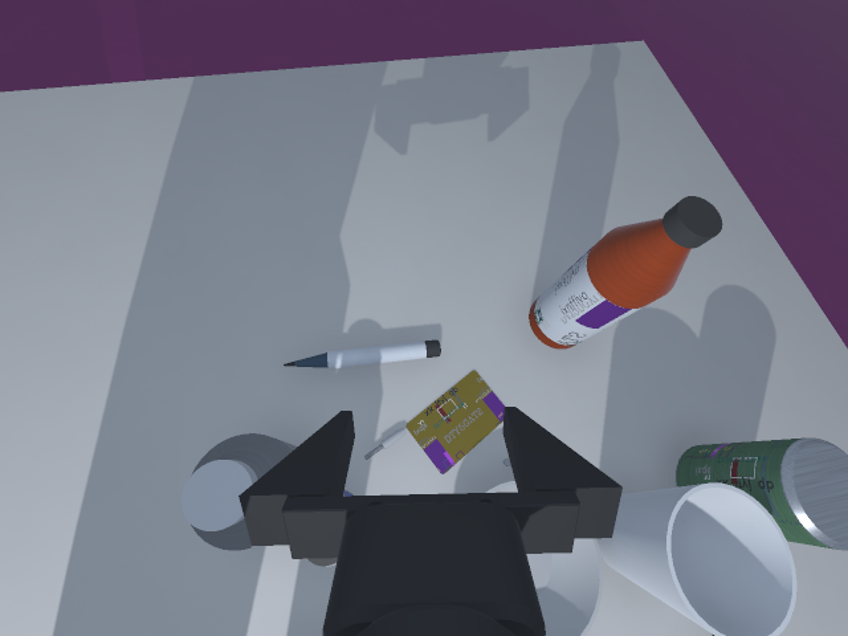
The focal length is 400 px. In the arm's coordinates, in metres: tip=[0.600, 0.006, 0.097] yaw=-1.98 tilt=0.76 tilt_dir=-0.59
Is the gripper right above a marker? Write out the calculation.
Marker: at (371, 355)
Where the gripper would land if it went straight down: (393, 443)
Gap right in the image ≈ -0.022 m
Gap up in the image ≈ 0.076 m
Image right, in the arm's axes = (cos(yaw), sin(yaw)) = (cos(-1.98), sin(-1.98)) = (-0.398, -0.917)
Image up, in the arm's axes = (-sin(yaw), cos(yaw)) = (0.917, -0.398)
Move = gap right × image right + gap up × image up = -0.022 × (-0.398, -0.917) + 0.076 × (0.917, -0.398) = (0.078, -0.010) m
New position = tip + move = (0.600, 0.006) + (0.078, -0.010) = (0.678, -0.004) m
Length of the move = √(0.078² + (-0.010)²) = 0.079 m
Lined up (within 0.02 m)? 0.079 ≥ 0.02, so no
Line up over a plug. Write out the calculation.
Plug: at (387, 443)
Where the gripper would land if it went straight down: (393, 443)
Gap right in the image ≈ -0.006 m
Gap up in the image ≈ 0.001 m
Image right, in the arm's axes = (cos(yaw), sin(yaw)) = (cos(-1.98), sin(-1.98)) = (-0.398, -0.917)
Image up, in the arm's axes = (-sin(yaw), cos(yaw)) = (0.917, -0.398)
Move = gap right × image right + gap up × image up = -0.006 × (-0.398, -0.917) + 0.001 × (0.917, -0.398) = (0.003, 0.005) m
New position = tip + move = (0.600, 0.006) + (0.003, 0.005) = (0.603, 0.011) m
Length of the move = √(0.003² + 0.005²) = 0.006 m
Lined up before the move (within 0.02 m)? 0.006 < 0.02, so yes
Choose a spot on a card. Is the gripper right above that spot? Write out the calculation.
Card: at (457, 422)
Where the gripper would land if it went straight down: (393, 443)
Gap right in the image ≈ 0.058 m
Gap up in the image ≈ 0.019 m
Image right, in the arm's axes = (cos(yaw), sin(yaw)) = (cos(-1.98), sin(-1.98)) = (-0.398, -0.917)
Image up, in the arm's axes = (-sin(yaw), cos(yaw)) = (0.917, -0.398)
Move = gap right × image right + gap up × image up = 0.058 × (-0.398, -0.917) + 0.019 × (0.917, -0.398) = (-0.006, -0.061) m
New position = tip + move = (0.600, 0.006) + (-0.006, -0.061) = (0.594, -0.055) m
Length of the move = √((-0.006)² + (-0.061)²) = 0.061 m
Lined up (within 0.02 m)? 0.061 ≥ 0.02, so no
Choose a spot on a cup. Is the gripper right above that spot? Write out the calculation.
Cup: at (708, 557)
Where the gripper would land if it went straight down: (393, 443)
Gap right in the image ≈ 0.241 m
Gap up in the image ≈ -0.089 m
Image right, in the arm's axes = (cos(yaw), sin(yaw)) = (cos(-1.98), sin(-1.98)) = (-0.398, -0.917)
Image up, in the arm's axes = (-sin(yaw), cos(yaw)) = (0.917, -0.398)
Move = gap right × image right + gap up × image up = 0.241 × (-0.398, -0.917) + (-0.089) × (0.917, -0.398) = (-0.178, -0.186) m
New position = tip + move = (0.600, 0.006) + (-0.178, -0.186) = (0.422, -0.180) m
Length of the move = √((-0.178)² + (-0.186)²) = 0.257 m
Lined up (within 0.02 m)? 0.257 ≥ 0.02, so no
